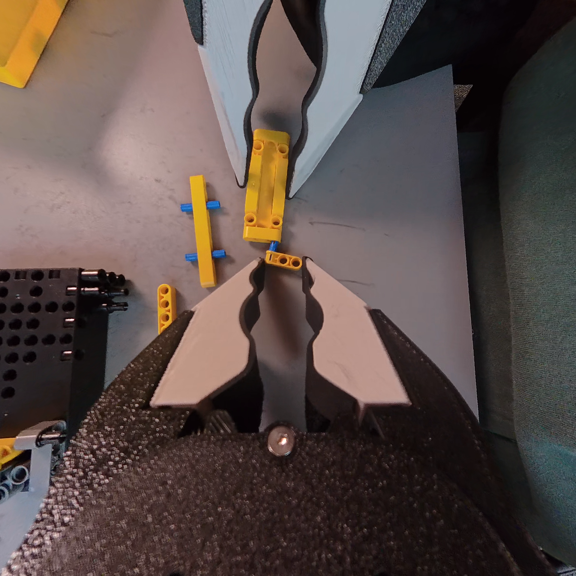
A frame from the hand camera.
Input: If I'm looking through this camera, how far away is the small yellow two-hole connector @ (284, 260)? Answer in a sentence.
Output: Along the camera's viewing axis, the small yellow two-hole connector @ (284, 260) is 6 inches out.
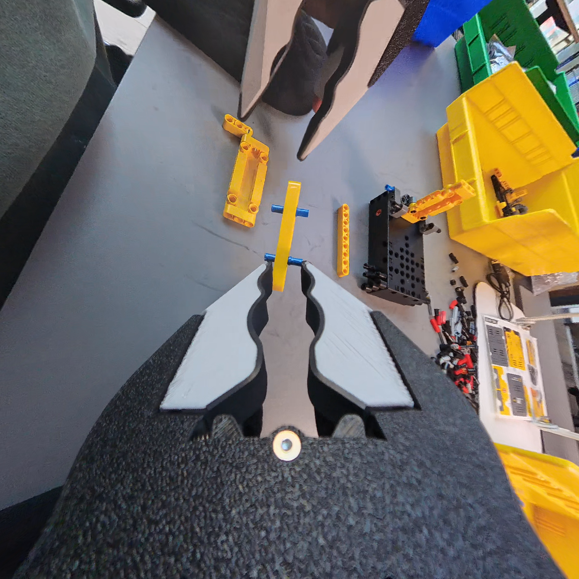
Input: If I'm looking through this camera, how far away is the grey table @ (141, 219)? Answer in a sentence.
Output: Along the camera's viewing axis, the grey table @ (141, 219) is 6 inches out.
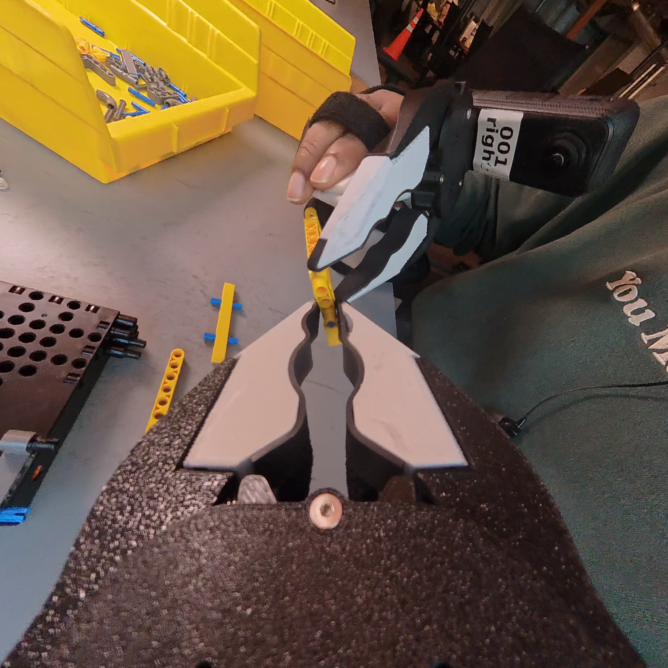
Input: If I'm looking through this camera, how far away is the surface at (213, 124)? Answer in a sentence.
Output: Along the camera's viewing axis, the surface at (213, 124) is 11 inches out.
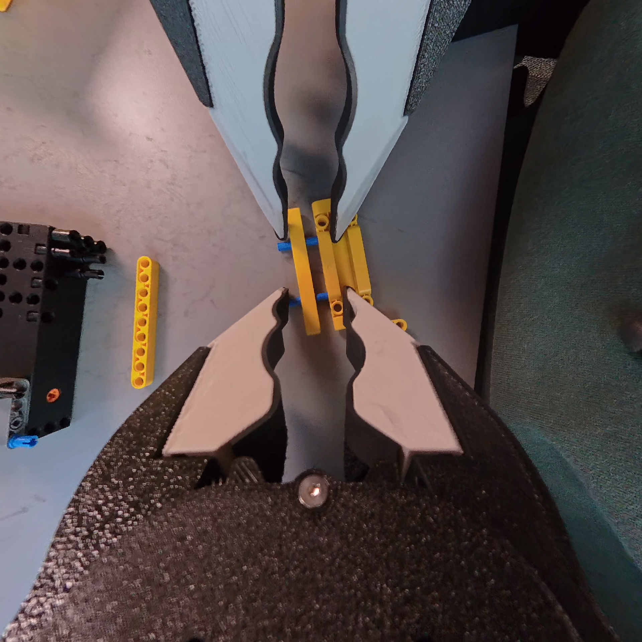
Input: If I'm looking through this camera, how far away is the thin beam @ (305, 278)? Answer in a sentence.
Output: Along the camera's viewing axis, the thin beam @ (305, 278) is 6 inches out.
